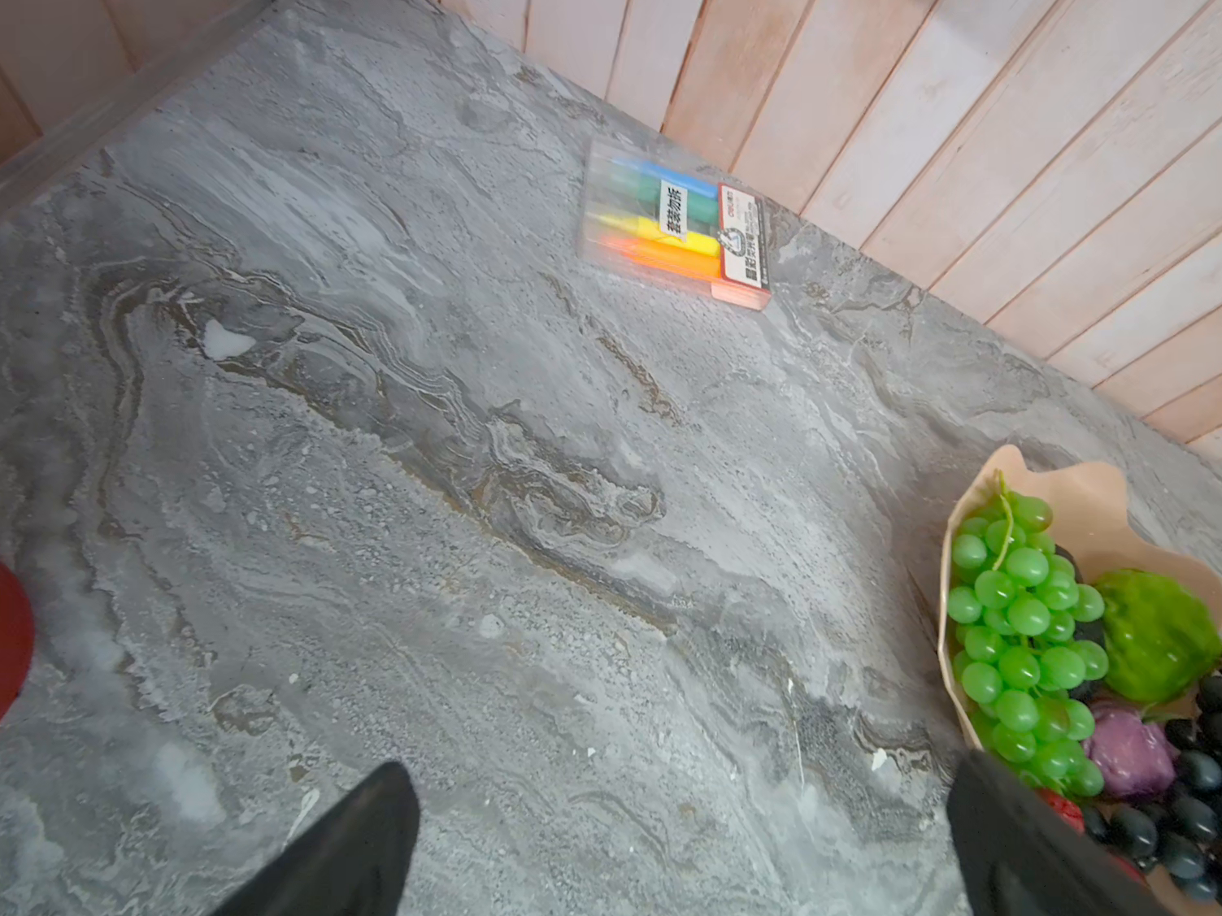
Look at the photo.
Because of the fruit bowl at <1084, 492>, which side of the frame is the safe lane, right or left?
left
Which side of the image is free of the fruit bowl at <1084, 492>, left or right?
left
